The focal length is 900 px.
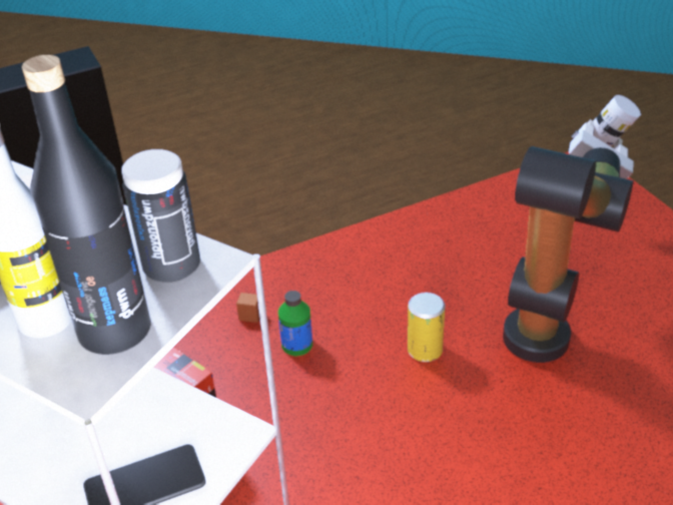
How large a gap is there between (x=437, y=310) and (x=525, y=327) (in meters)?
0.18

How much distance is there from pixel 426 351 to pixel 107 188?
0.98 m

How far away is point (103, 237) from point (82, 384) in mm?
155

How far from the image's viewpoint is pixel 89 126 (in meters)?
2.73

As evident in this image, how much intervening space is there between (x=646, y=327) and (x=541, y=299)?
0.28 m

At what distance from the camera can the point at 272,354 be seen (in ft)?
5.61

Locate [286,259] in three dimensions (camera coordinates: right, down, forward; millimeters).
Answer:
(-106, 14, 1920)

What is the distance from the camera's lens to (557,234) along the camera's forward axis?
147.4 centimetres

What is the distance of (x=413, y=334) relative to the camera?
1.64 metres

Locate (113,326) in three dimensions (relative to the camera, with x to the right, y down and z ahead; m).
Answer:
(-0.216, 0.071, 0.864)

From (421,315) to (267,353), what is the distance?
0.57 m

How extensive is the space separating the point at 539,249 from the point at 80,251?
91.0 cm

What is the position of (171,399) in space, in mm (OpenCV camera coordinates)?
(-227, 202, 1230)

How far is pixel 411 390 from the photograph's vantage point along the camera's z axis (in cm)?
162.9

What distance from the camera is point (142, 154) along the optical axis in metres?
0.91

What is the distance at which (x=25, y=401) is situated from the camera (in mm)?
1236

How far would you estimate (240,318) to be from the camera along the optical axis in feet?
5.82

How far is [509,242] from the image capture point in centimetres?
193.3
